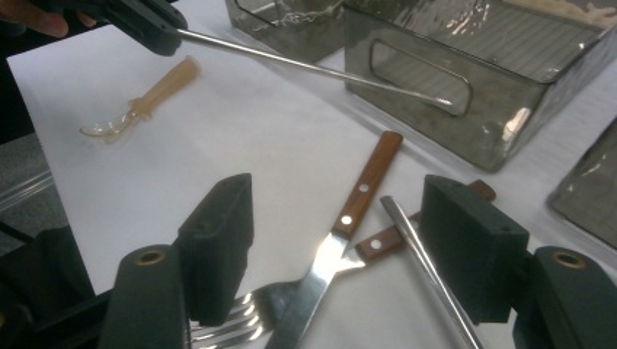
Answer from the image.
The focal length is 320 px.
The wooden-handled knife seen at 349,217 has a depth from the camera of 19.5 centimeters.
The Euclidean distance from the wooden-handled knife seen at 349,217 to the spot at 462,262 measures 11.6 centimeters.
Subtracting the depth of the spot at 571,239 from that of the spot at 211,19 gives 22.2 centimeters.
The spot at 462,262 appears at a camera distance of 8.0 centimeters.
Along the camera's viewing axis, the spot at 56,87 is 33.7 centimeters out.
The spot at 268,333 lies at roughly 16.7 centimeters from the camera.
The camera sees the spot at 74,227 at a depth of 22.2 centimeters.
